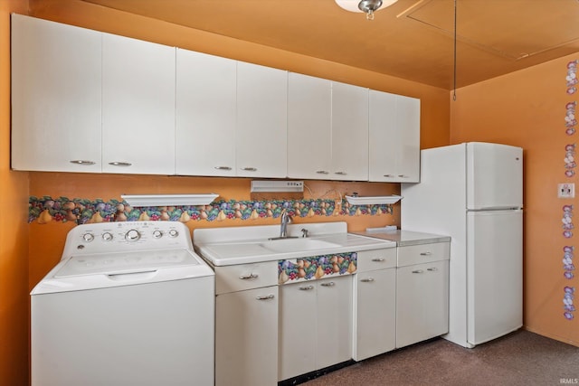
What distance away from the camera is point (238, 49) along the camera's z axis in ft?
8.16

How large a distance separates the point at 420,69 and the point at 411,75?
181 mm

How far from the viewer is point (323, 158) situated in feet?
8.05

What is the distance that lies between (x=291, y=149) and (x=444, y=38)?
1.45 metres

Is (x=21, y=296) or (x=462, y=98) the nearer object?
(x=21, y=296)

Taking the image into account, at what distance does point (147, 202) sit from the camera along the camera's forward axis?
81.0 inches

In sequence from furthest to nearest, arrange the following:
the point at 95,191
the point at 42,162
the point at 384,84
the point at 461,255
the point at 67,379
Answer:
1. the point at 384,84
2. the point at 461,255
3. the point at 95,191
4. the point at 42,162
5. the point at 67,379

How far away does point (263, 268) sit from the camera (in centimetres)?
192

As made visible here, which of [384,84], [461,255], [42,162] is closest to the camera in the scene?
[42,162]

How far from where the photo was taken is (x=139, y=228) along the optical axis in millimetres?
2010

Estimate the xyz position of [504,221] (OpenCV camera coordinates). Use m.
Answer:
(1.84, 0.25, 2.73)

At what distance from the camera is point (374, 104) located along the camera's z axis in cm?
271

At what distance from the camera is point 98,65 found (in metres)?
1.75

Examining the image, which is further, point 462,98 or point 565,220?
point 462,98

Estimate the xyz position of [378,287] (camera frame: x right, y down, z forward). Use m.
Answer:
(0.66, 0.70, 2.36)

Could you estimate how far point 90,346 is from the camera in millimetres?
1384

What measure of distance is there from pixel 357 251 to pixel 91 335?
63.5 inches

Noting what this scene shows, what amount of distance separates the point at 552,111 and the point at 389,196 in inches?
62.3

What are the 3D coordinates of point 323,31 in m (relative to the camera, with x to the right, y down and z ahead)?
(0.25, -1.19, 2.35)

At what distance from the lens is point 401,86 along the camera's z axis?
3348mm

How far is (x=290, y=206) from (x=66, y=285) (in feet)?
5.45

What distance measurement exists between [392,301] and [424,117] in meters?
2.09

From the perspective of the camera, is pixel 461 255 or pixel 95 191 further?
pixel 461 255
